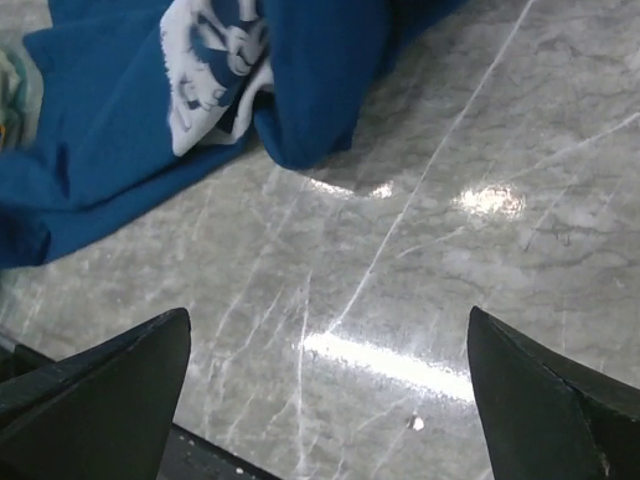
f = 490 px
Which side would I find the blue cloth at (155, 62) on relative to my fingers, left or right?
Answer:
Pretty sure it's left.
